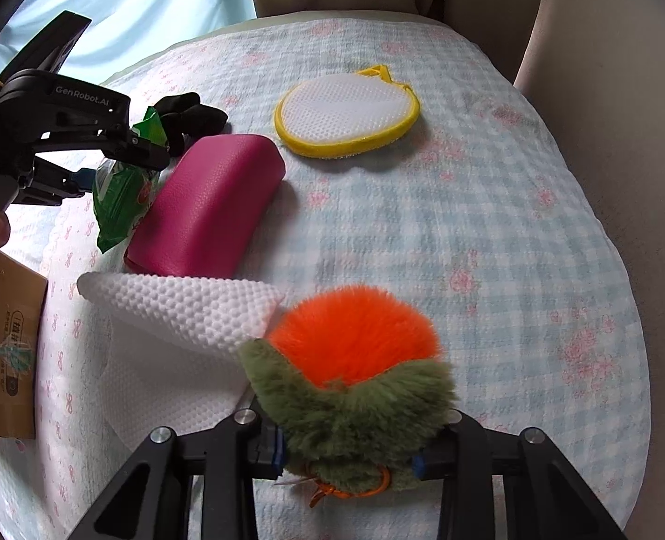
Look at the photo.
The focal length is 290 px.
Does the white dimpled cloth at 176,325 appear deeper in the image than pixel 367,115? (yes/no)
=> no
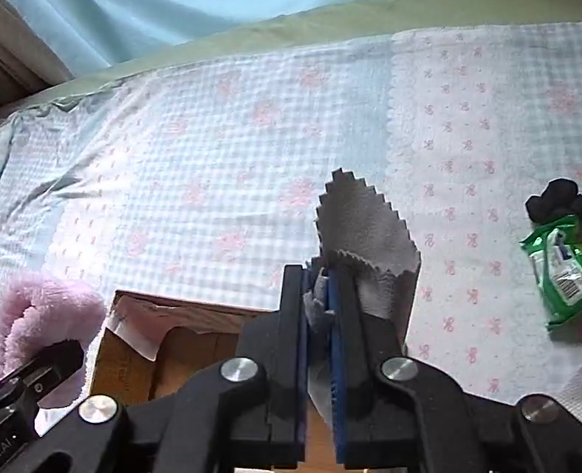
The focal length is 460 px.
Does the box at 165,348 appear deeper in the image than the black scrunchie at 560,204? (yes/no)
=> yes
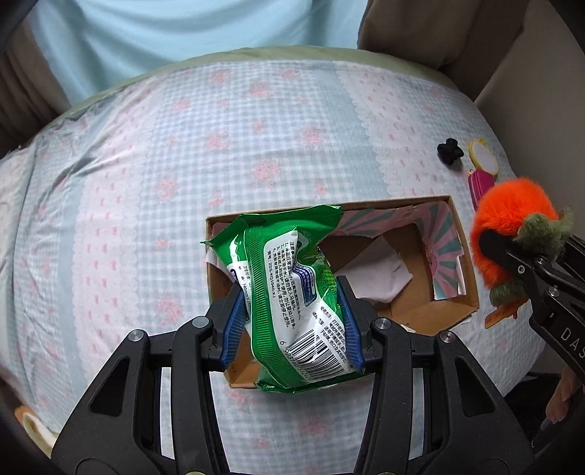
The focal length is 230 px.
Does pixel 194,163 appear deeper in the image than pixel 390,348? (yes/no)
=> yes
